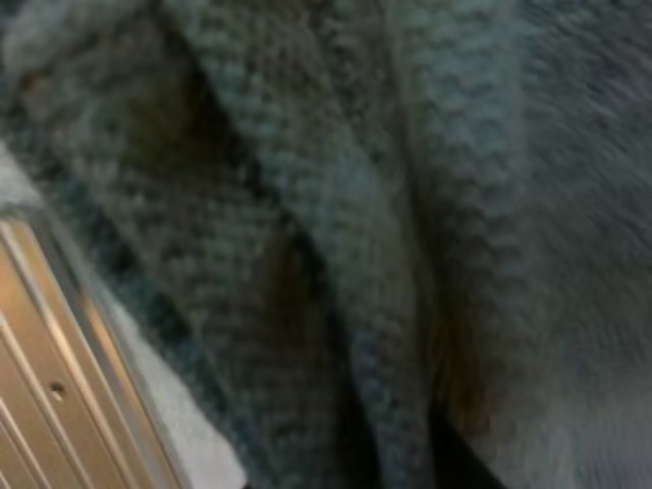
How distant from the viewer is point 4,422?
0.754 ft

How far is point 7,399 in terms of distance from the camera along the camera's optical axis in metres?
0.224

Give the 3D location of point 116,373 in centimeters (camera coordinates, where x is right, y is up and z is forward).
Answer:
(-7.5, -4.0, 21.0)

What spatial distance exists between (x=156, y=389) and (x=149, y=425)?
1.8 centimetres

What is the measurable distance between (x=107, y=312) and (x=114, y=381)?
0.030 m

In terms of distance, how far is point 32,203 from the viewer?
0.587 ft

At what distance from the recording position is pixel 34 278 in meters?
0.193

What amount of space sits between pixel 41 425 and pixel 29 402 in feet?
0.036

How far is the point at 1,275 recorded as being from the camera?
0.637 feet

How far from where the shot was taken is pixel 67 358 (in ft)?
0.685

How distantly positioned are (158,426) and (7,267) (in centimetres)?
7.4

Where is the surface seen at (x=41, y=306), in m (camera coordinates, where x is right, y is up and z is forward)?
(-0.094, -0.016, 0.199)

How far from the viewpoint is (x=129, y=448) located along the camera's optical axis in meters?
0.228

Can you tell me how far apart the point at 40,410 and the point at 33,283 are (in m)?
0.056

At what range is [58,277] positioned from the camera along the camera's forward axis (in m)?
0.192

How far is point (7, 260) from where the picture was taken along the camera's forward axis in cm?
19.1

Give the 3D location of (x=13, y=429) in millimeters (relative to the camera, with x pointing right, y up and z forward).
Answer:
(-120, -64, 231)
